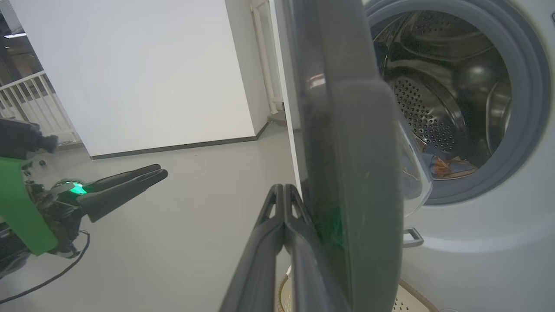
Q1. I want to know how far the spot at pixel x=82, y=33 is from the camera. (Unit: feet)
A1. Approximately 6 feet.

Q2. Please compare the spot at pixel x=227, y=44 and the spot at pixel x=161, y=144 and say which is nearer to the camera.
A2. The spot at pixel x=227, y=44.

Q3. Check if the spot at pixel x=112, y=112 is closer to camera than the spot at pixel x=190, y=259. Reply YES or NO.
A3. NO.

